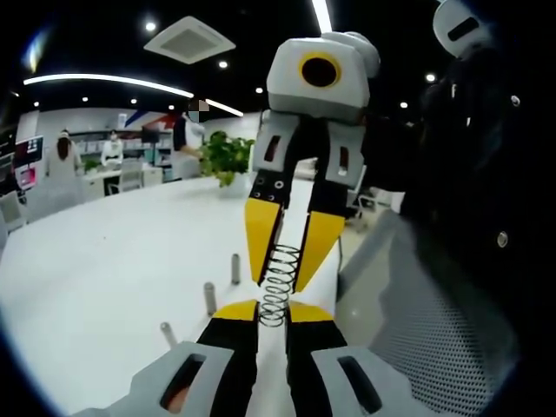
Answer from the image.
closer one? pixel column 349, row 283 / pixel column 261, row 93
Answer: Pixel column 349, row 283
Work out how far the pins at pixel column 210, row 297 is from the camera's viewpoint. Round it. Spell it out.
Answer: Twenty-two centimetres
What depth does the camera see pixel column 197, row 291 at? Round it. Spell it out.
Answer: Twenty-seven centimetres
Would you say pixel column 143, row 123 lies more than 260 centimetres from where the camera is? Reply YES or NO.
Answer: YES
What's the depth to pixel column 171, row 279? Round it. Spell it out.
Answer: Twenty-eight centimetres
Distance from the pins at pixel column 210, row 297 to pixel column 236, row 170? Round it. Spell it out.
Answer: Seventy-one centimetres
